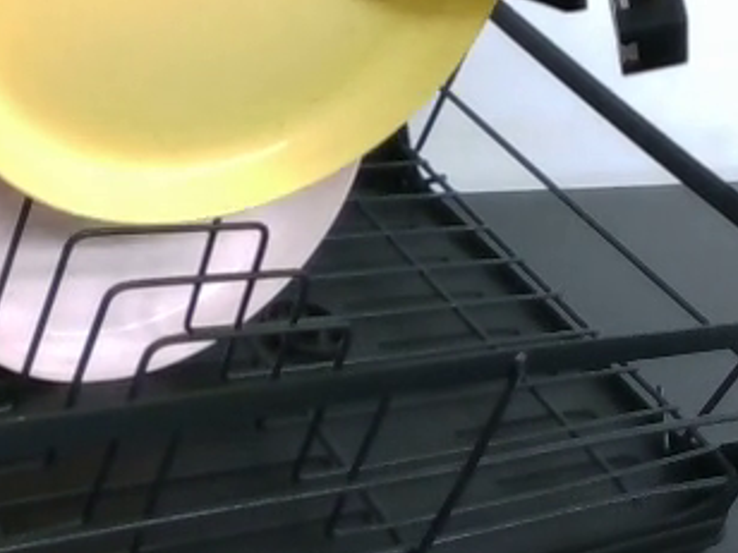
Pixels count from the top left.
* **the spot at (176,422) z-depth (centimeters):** 38
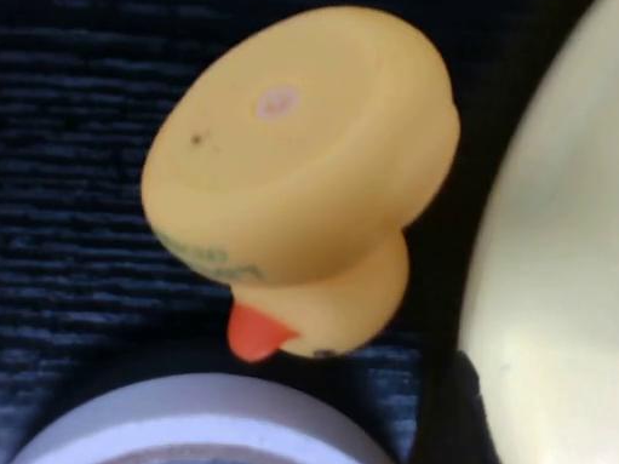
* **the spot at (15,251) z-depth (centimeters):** 13
